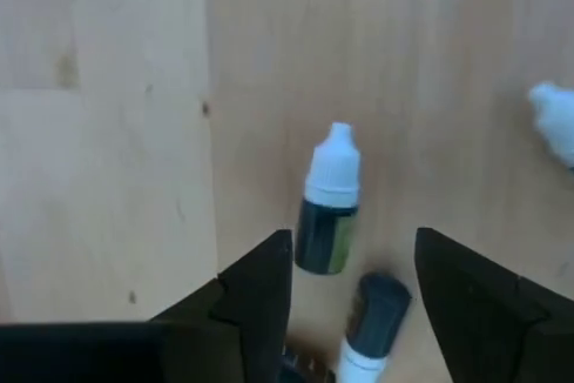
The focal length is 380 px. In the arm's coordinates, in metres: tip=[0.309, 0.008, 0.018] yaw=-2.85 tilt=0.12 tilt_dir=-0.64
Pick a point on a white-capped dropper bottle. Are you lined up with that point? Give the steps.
White-capped dropper bottle: at (331, 200)
Where the gripper would land: (351, 228)
Error right in the picture ≈ -0.006 m
Error up in the picture ≈ 0.009 m
Picture right, in the arm's axes = (cos(yaw), sin(yaw)) = (cos(-2.85), sin(-2.85)) = (-0.958, -0.287)
Picture up, in the arm's axes = (-sin(yaw), cos(yaw)) = (0.287, -0.958)
Move = error right * picture right + error up * picture up = -0.006 * (-0.958, -0.287) + 0.009 * (0.287, -0.958) = (0.008, -0.007) m
Target = tip + move = (0.309, 0.008) + (0.008, -0.007) = (0.317, 0.001) m
Length of the move = sqrt(0.008^2 + (-0.007)^2) = 0.011 m
Lined up (within 0.02 m)? 0.011 < 0.02, so yes
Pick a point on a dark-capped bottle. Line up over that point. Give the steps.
Dark-capped bottle: at (371, 323)
Where the gripper would land: (351, 228)
Error right in the picture ≈ 0.008 m
Error up in the picture ≈ -0.036 m
Picture right, in the arm's axes = (cos(yaw), sin(yaw)) = (cos(-2.85), sin(-2.85)) = (-0.958, -0.287)
Picture up, in the arm's axes = (-sin(yaw), cos(yaw)) = (0.287, -0.958)
Move = error right * picture right + error up * picture up = 0.008 * (-0.958, -0.287) + (-0.036) * (0.287, -0.958) = (-0.018, 0.032) m
Target = tip + move = (0.309, 0.008) + (-0.018, 0.032) = (0.291, 0.040) m
Length of the move = sqrt((-0.018)^2 + 0.032^2) = 0.037 m
Lined up before the move (within 0.02 m)? 0.037 >= 0.02, so no
